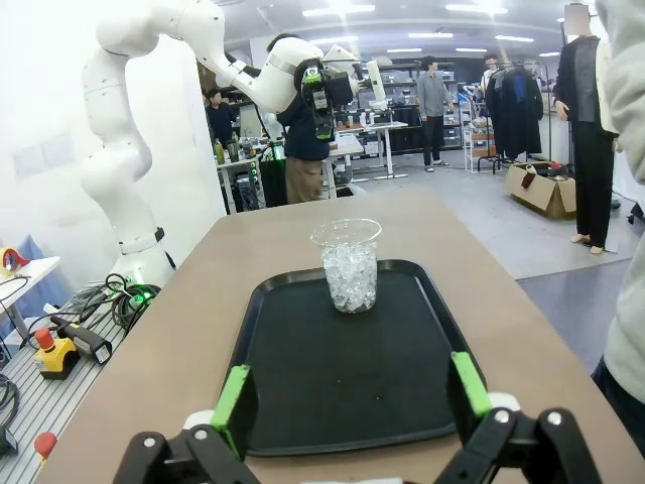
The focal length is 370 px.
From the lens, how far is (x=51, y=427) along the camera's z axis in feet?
1.545

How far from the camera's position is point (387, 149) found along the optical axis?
4.761 m

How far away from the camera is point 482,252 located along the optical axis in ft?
1.879

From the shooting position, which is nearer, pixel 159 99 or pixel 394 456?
pixel 394 456

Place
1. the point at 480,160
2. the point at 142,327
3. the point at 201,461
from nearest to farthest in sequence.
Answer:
the point at 201,461 → the point at 142,327 → the point at 480,160

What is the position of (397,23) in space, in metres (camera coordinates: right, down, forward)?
(1.362, -3.783, 5.119)

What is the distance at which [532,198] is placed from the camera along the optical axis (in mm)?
2988

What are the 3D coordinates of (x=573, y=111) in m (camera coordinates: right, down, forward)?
(1.723, -0.948, 1.879)

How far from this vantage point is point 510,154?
3.916 meters

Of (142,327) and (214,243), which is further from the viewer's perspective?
(214,243)

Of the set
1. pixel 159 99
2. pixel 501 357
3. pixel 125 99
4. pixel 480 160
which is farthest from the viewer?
pixel 480 160

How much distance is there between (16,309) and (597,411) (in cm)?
157.6

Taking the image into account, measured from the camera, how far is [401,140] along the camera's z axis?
5683 mm

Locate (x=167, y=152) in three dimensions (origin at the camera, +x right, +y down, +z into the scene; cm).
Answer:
(-78.3, -54.0, 180.7)

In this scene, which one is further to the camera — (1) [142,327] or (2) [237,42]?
(2) [237,42]

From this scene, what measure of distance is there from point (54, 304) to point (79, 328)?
1723 mm

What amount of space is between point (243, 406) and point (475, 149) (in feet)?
17.237

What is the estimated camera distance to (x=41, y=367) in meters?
0.595

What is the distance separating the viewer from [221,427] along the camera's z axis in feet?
0.361

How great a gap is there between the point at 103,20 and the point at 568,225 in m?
3.347

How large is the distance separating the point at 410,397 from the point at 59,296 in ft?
8.148

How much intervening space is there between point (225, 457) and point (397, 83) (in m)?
6.313

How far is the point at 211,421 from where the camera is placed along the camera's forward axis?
11.1 centimetres
